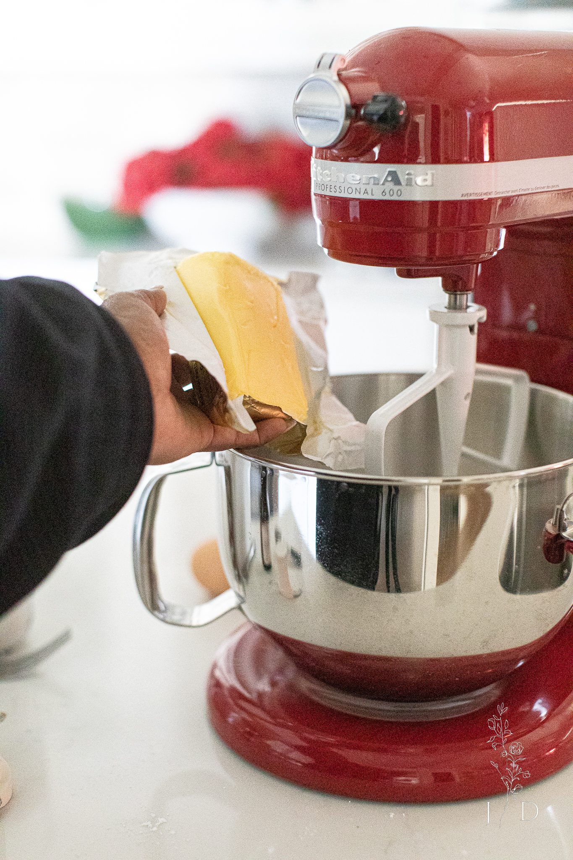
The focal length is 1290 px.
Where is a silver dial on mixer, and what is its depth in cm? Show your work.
Location: (323, 104)
Opposite edges: (319, 146), (328, 54)
Size in the image = √((328 - 319)² + (146 - 54)²) = 92 px
Real size ≈ 4.9 cm
Distance = focal length · real size / size in the image = 1290 · 4.9 / 92 = 68.7 cm
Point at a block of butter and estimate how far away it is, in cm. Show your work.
Location: (247, 332)
Opposite edges: (206, 253), (299, 421)
Size in the image = √((299 - 206)² + (421 - 253)²) = 192 px
Real size ≈ 11.3 cm
Distance = focal length · real size / size in the image = 1290 · 11.3 / 192 = 75.9 cm
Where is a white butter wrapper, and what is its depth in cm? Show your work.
Location: (313, 368)
Opposite edges: (294, 272), (341, 470)
Size in the image = √((341 - 294)² + (470 - 272)²) = 204 px
Real size ≈ 13.0 cm
Distance = focal length · real size / size in the image = 1290 · 13.0 / 204 = 82.2 cm
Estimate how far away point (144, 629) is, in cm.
89.2
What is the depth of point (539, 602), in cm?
72.7
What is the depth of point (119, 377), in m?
0.661
